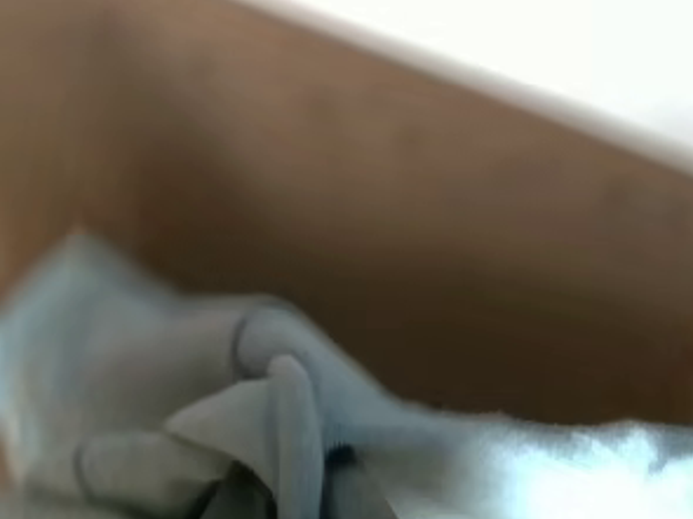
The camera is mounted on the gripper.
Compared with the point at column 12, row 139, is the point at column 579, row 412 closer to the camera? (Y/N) N
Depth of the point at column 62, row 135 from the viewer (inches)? The camera is separated from the point at column 62, row 135 by 22.3 inches.
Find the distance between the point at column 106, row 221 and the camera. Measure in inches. The distance from the camera to the point at column 106, row 221 comes out to 22.0 inches.
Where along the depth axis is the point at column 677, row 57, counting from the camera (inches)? The point at column 677, row 57 appears at a camera distance of 28.7 inches.
